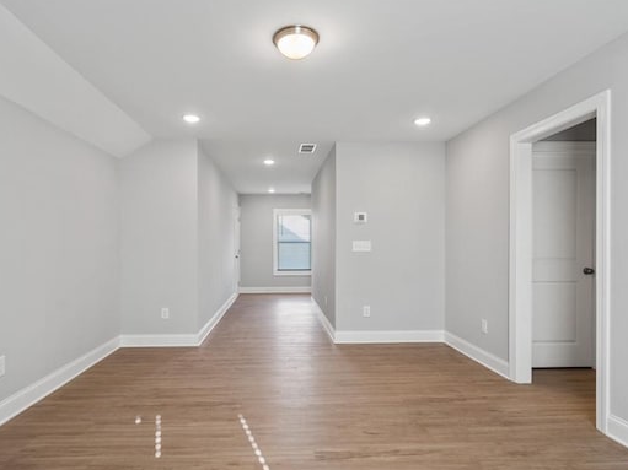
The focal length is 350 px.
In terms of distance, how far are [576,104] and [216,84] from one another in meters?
2.52

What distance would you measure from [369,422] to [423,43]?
2423 millimetres

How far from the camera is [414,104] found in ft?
10.6

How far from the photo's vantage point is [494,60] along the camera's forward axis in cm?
250

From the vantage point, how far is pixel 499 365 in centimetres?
332

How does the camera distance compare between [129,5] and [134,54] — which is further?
[134,54]

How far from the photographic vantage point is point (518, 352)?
311 centimetres

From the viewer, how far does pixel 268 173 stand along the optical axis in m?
6.19

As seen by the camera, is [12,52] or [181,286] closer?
[12,52]

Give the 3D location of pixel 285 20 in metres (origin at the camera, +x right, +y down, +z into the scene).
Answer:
(-0.16, -1.16, 1.95)

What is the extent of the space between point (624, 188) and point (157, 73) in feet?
10.0

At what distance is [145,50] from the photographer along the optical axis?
2.20m

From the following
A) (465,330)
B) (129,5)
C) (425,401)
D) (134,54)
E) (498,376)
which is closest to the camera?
(129,5)

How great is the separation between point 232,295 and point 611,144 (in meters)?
6.46

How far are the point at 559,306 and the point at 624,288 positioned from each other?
4.75 feet

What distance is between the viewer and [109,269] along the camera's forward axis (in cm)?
373

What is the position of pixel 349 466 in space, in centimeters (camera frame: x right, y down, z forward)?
(18, 122, 184)

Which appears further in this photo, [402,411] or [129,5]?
[402,411]

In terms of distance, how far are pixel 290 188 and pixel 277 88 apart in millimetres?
5050

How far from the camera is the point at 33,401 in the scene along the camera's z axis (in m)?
2.48

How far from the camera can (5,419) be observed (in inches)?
86.8

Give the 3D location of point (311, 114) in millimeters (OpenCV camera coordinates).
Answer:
(-34, -1135, 3393)

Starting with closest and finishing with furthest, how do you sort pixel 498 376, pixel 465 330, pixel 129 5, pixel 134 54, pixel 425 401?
pixel 129 5, pixel 134 54, pixel 425 401, pixel 498 376, pixel 465 330
